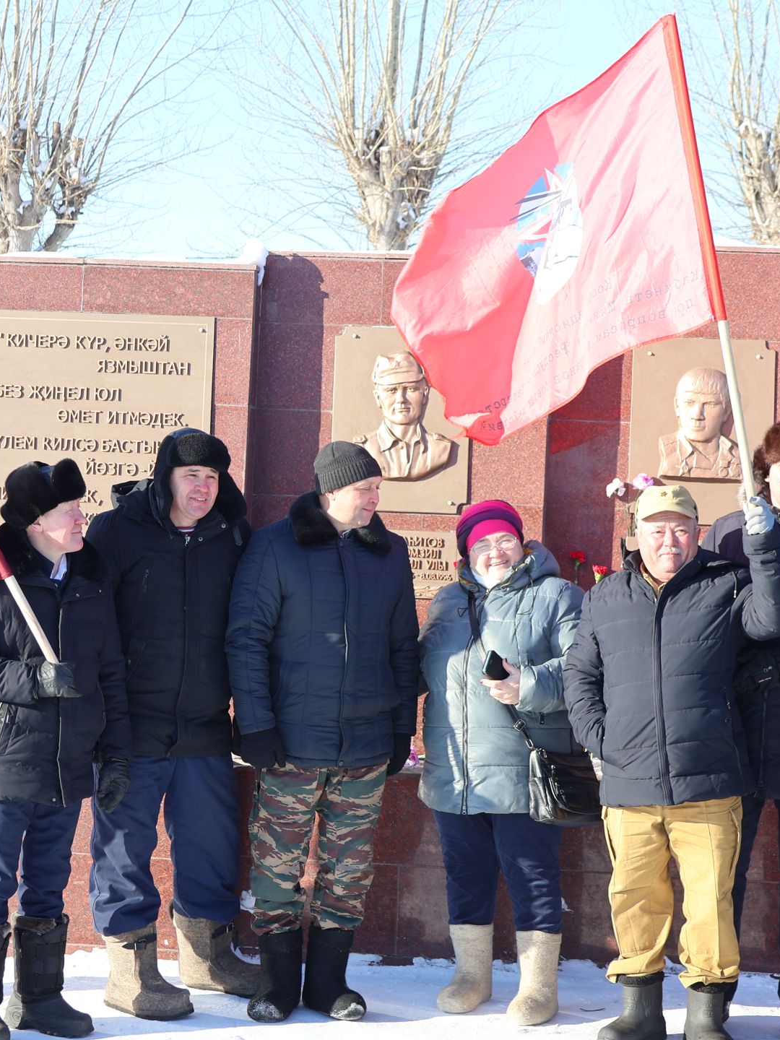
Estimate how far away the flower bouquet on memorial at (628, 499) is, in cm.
533.6
